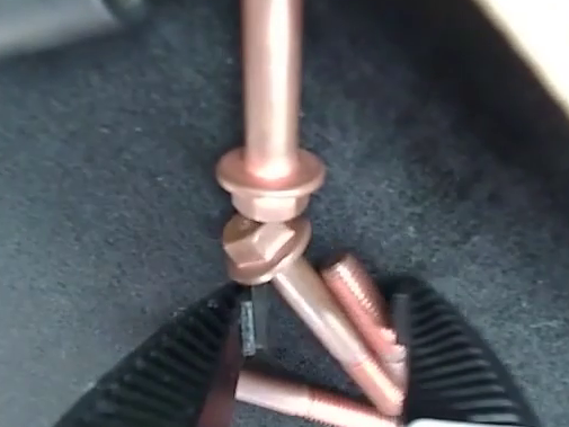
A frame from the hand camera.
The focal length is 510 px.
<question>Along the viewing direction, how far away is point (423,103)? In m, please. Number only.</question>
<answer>0.100</answer>
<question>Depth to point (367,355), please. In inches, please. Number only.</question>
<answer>4.8</answer>
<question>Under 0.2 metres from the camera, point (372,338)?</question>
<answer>Yes.</answer>
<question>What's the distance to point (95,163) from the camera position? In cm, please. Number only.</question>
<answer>13.4</answer>
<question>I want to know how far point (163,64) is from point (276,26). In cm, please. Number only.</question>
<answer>3.2</answer>
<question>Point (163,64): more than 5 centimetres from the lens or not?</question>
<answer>Yes.</answer>
